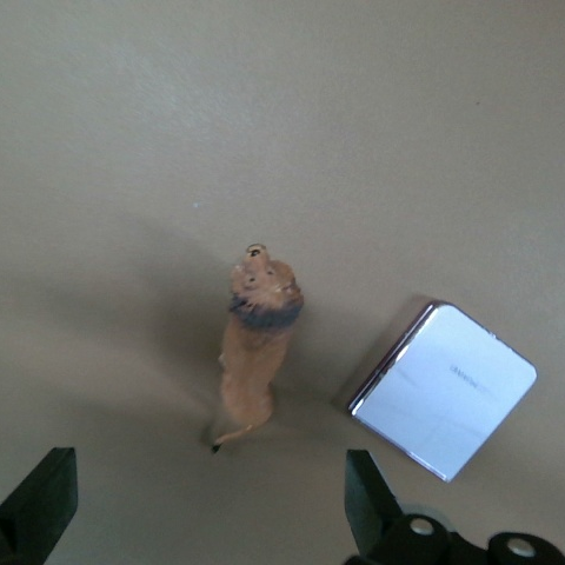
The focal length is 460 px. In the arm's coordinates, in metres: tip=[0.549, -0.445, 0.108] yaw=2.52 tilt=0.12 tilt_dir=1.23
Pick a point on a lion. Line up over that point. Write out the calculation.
Lion: pixel (256, 353)
Spot straight below the gripper: (217, 349)
Error right in the picture ≈ 0.021 m
Error up in the picture ≈ 0.012 m
Picture right, in the arm's axes = (cos(yaw), sin(yaw)) = (cos(2.52), sin(2.52)) = (-0.813, 0.582)
Picture up, in the arm's axes = (-sin(yaw), cos(yaw)) = (-0.582, -0.813)
Move = error right × picture right + error up × picture up = 0.021 × (-0.813, 0.582) + 0.012 × (-0.582, -0.813) = (-0.024, 0.002) m
New position = tip + move = (0.549, -0.445) + (-0.024, 0.002) = (0.525, -0.443) m
Distance to move = √((-0.024)² + 0.002²) = 0.024 m
Lined up before moving (within 0.02 m)? 0.024 ≥ 0.02, so no
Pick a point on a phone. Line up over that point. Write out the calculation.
Phone: pixel (444, 389)
Spot straight below the gripper: (217, 349)
Error right in the picture ≈ 0.139 m
Error up in the picture ≈ -0.027 m
Picture right, in the arm's axes = (cos(yaw), sin(yaw)) = (cos(2.52), sin(2.52)) = (-0.813, 0.582)
Picture up, in the arm's axes = (-sin(yaw), cos(yaw)) = (-0.582, -0.813)
Move = error right × picture right + error up × picture up = 0.139 × (-0.813, 0.582) + (-0.027) × (-0.582, -0.813) = (-0.097, 0.103) m
New position = tip + move = (0.549, -0.445) + (-0.097, 0.103) = (0.452, -0.342) m
Distance to move = √((-0.097)² + 0.103²) = 0.141 m
Lined up before moving (within 0.02 m)? 0.141 ≥ 0.02, so no
